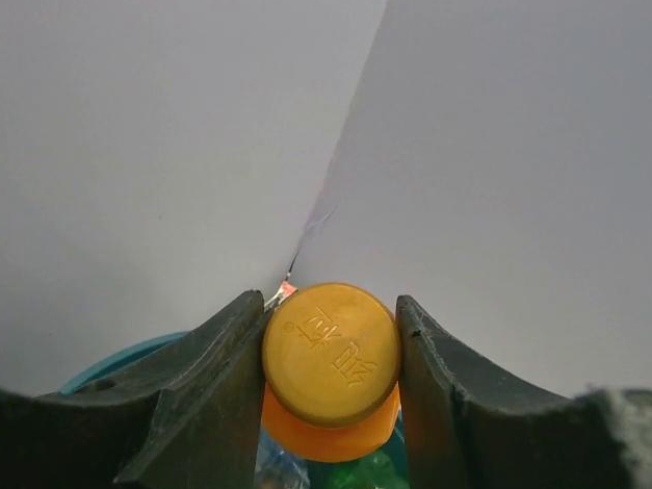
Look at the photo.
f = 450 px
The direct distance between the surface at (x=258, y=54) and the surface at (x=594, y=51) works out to 0.334 m.
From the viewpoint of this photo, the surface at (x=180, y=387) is 0.073 m away.
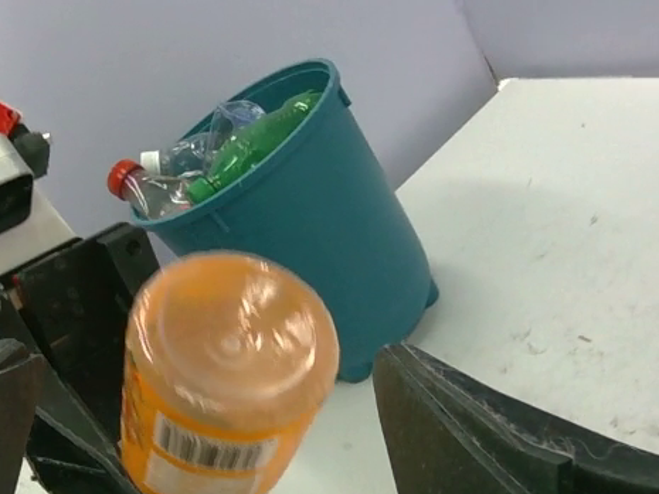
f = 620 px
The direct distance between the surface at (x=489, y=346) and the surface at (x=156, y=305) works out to 0.493 m.
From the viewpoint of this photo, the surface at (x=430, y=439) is 0.117 m away.
